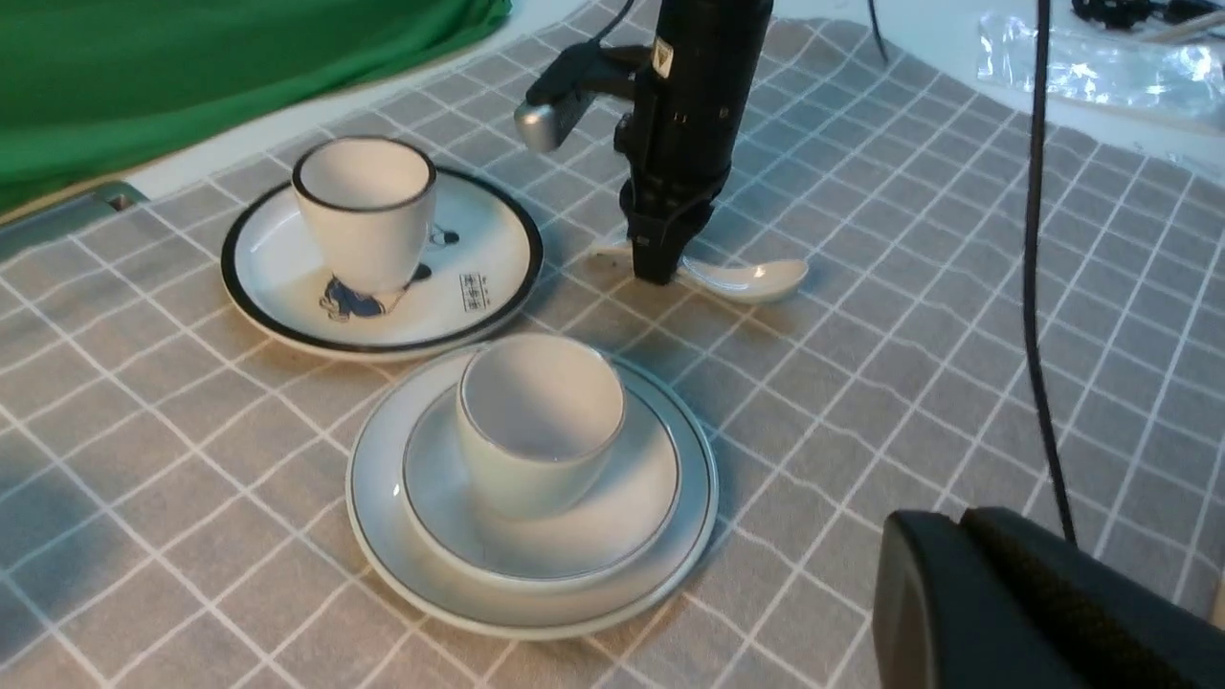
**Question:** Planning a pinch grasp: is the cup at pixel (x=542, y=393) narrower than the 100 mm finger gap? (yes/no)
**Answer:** Yes

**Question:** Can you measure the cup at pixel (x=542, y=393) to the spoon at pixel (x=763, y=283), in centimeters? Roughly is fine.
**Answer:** 22 cm

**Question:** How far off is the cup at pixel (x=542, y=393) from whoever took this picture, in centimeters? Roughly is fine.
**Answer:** 39 cm

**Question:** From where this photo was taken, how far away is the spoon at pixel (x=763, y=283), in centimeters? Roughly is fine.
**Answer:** 56 cm

